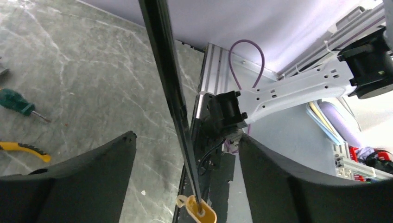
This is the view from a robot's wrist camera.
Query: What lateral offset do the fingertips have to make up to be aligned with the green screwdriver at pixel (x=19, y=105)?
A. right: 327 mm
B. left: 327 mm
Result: B
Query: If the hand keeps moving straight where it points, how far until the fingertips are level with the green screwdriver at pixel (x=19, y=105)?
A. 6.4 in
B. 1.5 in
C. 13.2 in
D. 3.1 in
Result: A
